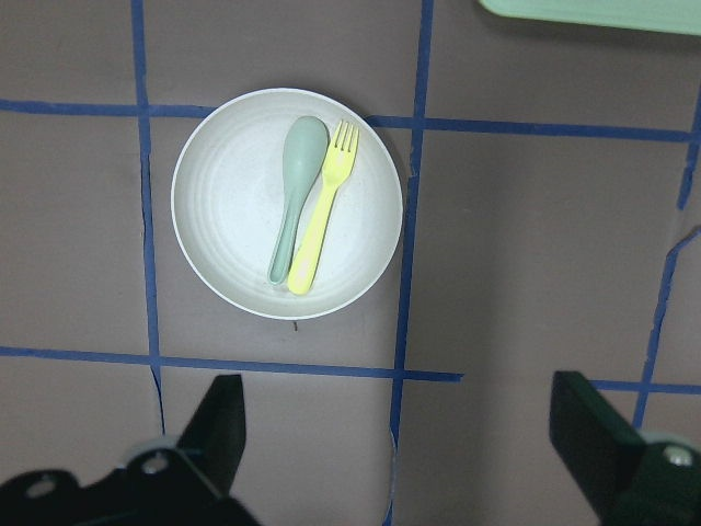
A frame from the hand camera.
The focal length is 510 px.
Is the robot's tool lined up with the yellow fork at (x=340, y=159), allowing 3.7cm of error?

no

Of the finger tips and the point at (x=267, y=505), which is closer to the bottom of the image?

the point at (x=267, y=505)

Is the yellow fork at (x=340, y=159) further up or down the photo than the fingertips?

up

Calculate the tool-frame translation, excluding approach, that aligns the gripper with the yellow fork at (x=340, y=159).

left by 3.4cm / up by 6.6cm

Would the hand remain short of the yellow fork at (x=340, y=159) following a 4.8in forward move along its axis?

yes

